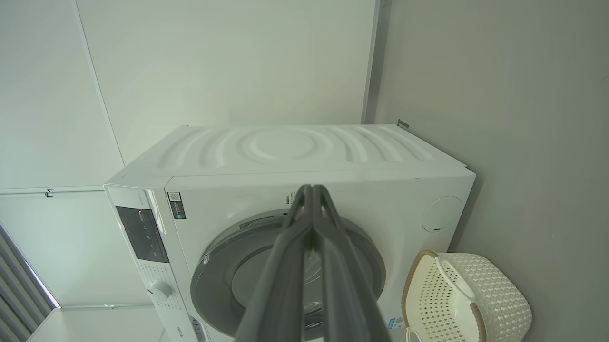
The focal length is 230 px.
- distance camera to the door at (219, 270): 0.529 metres
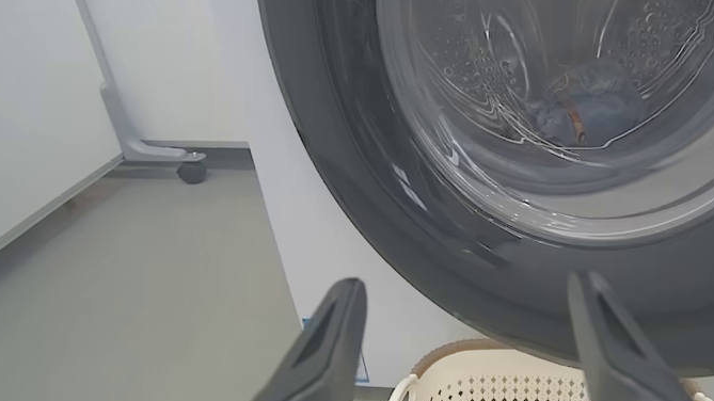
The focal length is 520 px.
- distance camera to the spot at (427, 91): 0.471 metres
